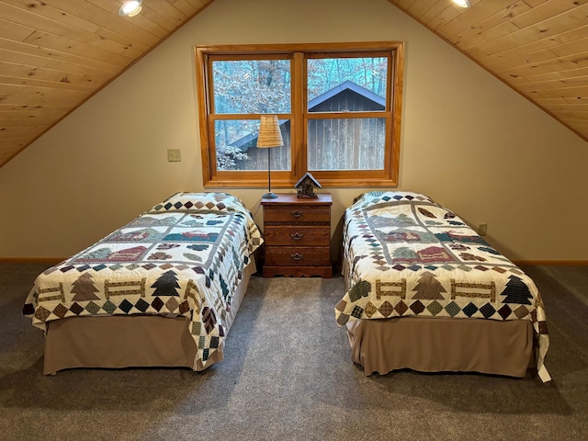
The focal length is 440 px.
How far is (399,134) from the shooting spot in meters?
3.38

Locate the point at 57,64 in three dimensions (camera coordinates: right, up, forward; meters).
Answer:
(-1.37, 0.90, 2.53)

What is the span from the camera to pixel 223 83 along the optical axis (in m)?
3.47

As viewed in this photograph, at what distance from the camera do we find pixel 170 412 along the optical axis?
6.22 ft

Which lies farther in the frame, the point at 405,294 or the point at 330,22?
the point at 330,22

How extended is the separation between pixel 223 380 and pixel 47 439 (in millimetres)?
751

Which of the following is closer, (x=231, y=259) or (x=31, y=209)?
(x=231, y=259)

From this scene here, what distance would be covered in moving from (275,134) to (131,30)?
116cm

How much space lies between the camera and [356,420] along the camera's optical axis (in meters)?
1.84

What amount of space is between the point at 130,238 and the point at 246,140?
1.36 m

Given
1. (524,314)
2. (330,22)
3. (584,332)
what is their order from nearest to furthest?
1. (524,314)
2. (584,332)
3. (330,22)

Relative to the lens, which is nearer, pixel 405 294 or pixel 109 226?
pixel 405 294

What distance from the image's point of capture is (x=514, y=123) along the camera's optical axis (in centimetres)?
331

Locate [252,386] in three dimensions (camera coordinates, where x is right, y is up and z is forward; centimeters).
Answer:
(-20, -79, 207)

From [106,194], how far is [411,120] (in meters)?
2.54

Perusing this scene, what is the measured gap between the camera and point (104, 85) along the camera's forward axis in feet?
11.0

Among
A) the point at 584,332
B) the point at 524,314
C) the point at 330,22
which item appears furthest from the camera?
the point at 330,22

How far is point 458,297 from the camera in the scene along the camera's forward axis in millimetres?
2031

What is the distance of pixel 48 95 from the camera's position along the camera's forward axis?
9.43 ft

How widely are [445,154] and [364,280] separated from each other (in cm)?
177

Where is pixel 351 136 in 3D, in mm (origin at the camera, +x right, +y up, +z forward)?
(463, 678, 3518)

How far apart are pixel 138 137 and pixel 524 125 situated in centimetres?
300

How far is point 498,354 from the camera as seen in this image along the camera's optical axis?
208cm
